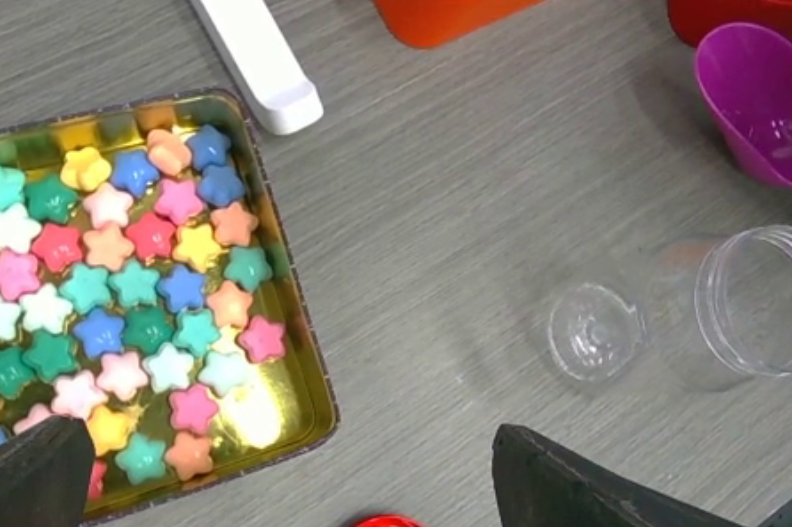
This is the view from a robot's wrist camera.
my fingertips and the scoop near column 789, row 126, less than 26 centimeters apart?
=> nope
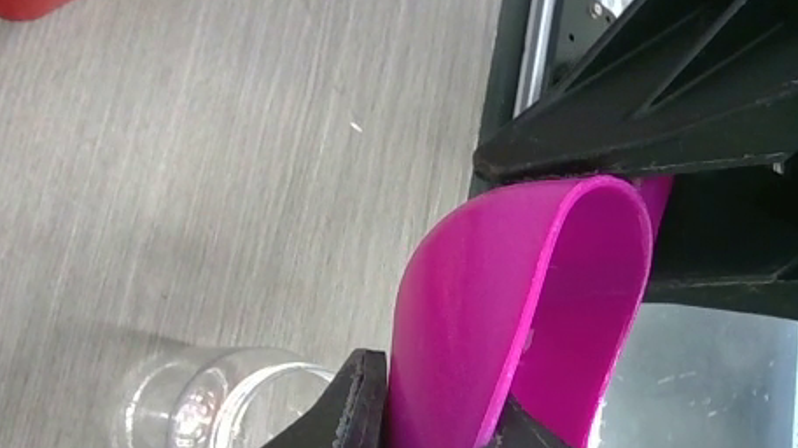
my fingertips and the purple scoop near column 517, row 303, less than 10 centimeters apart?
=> yep
